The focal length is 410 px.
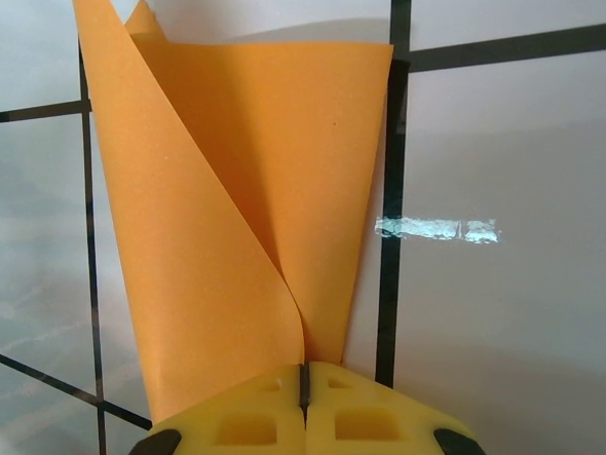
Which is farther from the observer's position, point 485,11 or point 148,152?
point 148,152

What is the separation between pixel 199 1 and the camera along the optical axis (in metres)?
0.10

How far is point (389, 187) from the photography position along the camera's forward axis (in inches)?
3.25

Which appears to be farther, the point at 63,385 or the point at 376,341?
the point at 63,385

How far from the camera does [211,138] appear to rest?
9.7cm

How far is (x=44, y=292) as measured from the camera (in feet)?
0.49

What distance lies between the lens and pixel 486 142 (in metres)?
0.07

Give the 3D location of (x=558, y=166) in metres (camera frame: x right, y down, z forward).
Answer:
(0.043, -0.010, 0.068)

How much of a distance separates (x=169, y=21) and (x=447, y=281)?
0.10m

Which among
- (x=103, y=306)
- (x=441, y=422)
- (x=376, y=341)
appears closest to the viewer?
(x=441, y=422)

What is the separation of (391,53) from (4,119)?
14.9 centimetres

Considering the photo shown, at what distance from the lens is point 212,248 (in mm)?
94

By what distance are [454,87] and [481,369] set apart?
0.05 meters

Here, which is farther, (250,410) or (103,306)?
(103,306)

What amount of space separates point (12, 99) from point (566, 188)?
17.5 cm

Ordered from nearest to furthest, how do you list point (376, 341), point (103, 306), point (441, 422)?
1. point (441, 422)
2. point (376, 341)
3. point (103, 306)

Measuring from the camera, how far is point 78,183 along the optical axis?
13.2cm

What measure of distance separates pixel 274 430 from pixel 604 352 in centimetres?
5.7

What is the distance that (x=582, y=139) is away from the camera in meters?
0.07

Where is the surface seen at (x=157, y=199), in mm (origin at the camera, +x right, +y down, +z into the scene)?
(-34, -6, 95)

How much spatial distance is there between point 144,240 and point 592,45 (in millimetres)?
96

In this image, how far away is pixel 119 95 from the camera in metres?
0.09

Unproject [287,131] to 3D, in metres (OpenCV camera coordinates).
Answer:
(-0.003, -0.021, 0.088)
